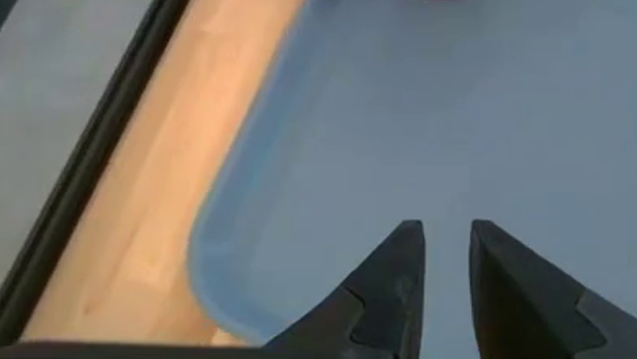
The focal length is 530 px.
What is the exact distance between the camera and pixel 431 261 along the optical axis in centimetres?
37.2

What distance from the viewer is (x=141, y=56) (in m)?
0.472

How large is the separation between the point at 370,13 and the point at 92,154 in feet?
0.834

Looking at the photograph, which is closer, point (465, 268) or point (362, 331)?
point (362, 331)

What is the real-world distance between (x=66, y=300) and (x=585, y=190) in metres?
0.397

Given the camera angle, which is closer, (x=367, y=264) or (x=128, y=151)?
(x=367, y=264)

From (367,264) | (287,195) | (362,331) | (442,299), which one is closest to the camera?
(362,331)

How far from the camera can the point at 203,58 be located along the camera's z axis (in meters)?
0.473

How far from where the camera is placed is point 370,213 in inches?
15.50

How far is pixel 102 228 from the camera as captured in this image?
17.65 inches

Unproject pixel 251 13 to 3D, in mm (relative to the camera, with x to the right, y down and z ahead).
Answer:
(-58, -147, 476)

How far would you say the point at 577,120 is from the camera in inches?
14.66

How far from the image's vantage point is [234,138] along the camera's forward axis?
17.04 inches

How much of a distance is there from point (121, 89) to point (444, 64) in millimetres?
269

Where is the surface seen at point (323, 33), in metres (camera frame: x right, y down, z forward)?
(0.005, -0.123, 0.446)

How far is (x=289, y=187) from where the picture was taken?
414 millimetres

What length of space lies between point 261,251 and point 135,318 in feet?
0.348

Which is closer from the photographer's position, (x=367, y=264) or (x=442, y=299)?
(x=367, y=264)

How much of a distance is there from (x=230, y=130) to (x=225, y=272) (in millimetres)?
116

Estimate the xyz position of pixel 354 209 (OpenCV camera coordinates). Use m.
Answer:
(0.028, 0.022, 0.398)

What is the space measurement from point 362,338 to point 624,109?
384 millimetres

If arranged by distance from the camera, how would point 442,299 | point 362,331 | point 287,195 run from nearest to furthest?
point 362,331, point 442,299, point 287,195

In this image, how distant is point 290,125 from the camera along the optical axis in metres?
0.428
